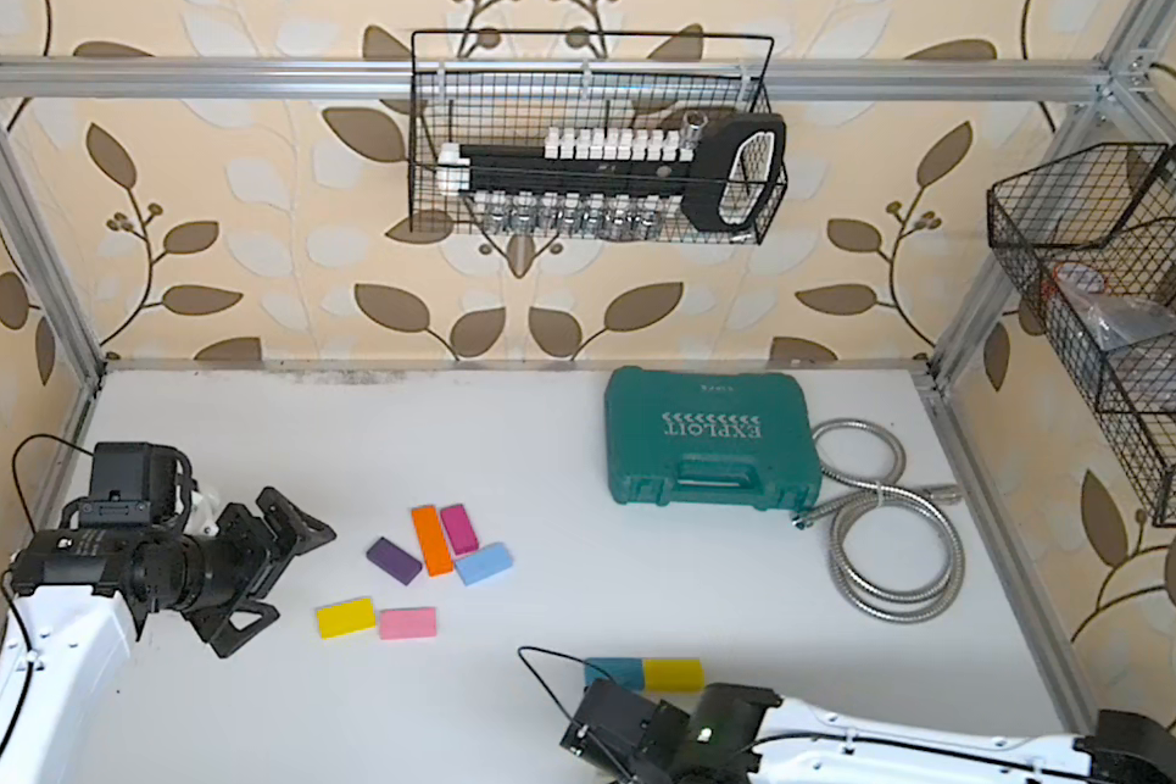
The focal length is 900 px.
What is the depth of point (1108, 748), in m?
0.46
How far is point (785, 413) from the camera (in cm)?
111.8
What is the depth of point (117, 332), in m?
1.25
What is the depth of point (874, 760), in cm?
52.5
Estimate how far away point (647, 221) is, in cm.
90.2
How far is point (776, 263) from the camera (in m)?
1.14
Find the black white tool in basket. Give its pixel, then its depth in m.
(579, 183), 0.860 m
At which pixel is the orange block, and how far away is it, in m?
(427, 518), 1.066 m
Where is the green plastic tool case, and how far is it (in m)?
(673, 435), 1.086 m
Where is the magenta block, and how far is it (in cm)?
(463, 538), 104.8 cm
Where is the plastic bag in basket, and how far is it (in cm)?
(1159, 350), 70.6 cm
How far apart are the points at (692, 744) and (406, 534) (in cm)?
52.0
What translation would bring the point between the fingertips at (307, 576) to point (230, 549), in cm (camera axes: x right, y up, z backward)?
-4.5, 3.4, 9.1
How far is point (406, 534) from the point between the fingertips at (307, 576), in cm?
25.9
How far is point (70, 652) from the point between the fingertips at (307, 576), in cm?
31.1
